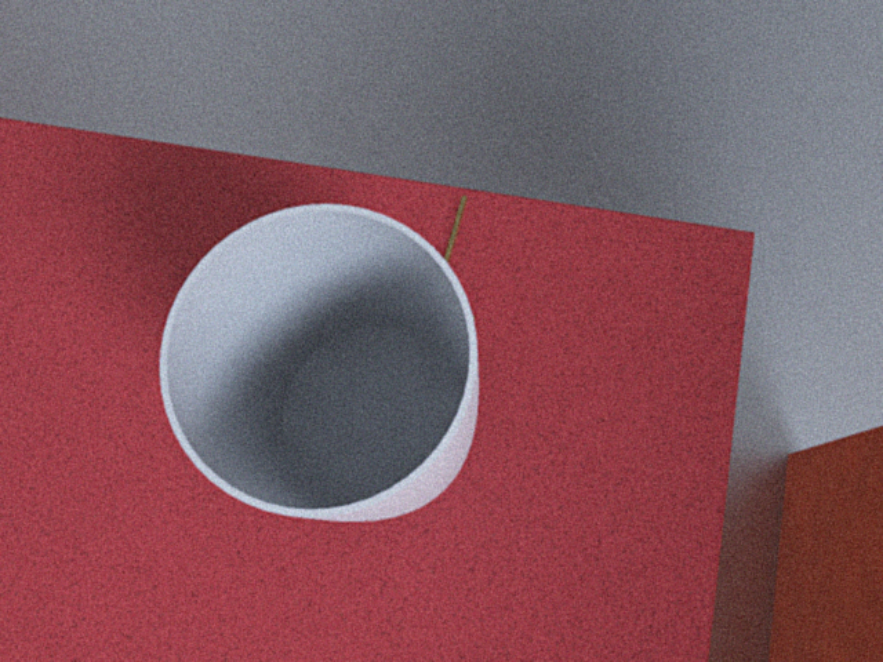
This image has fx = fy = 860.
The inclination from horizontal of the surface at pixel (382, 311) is 87 degrees.
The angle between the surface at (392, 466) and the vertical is 90 degrees.
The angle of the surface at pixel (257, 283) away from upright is 0 degrees.
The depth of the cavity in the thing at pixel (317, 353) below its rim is 17.4 centimeters.
